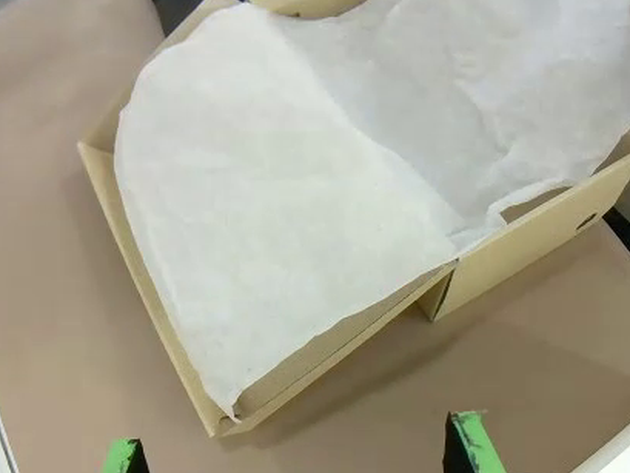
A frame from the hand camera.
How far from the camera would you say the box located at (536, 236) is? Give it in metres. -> 0.402 m.
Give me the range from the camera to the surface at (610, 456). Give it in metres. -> 0.296 m.
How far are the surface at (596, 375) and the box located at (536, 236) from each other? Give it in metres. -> 0.142 m.
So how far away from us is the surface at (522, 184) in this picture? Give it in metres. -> 0.423 m.
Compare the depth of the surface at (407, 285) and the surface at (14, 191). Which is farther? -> The surface at (14, 191).
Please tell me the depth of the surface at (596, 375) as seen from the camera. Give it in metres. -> 0.428 m.
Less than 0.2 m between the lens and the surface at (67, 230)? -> No.
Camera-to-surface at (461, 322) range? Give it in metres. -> 0.458 m.
